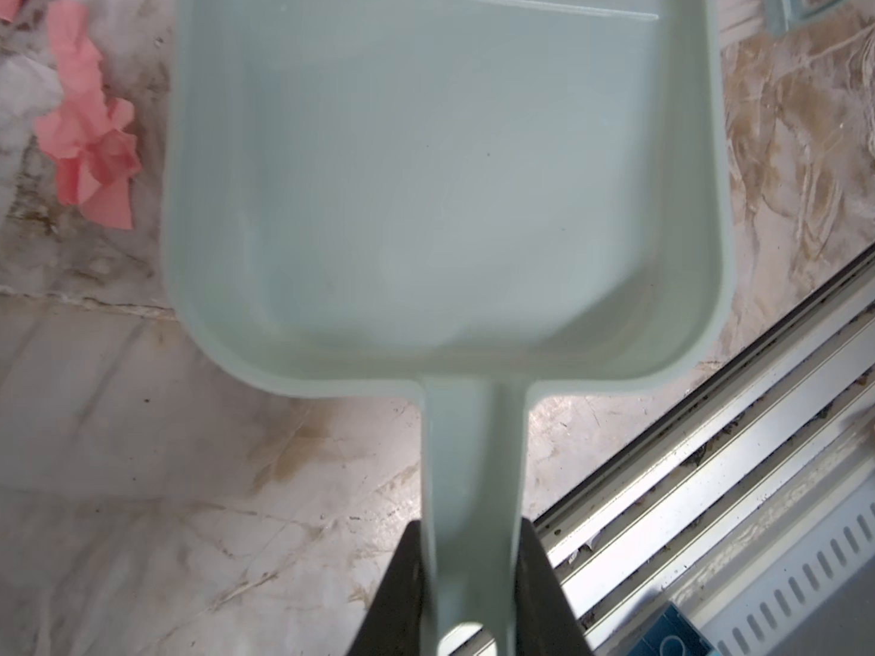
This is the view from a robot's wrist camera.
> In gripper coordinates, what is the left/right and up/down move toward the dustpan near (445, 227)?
0.4 cm left, then 6.0 cm up
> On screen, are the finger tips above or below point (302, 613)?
above
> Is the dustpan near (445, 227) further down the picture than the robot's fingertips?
no
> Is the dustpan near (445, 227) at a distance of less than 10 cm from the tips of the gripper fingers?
yes
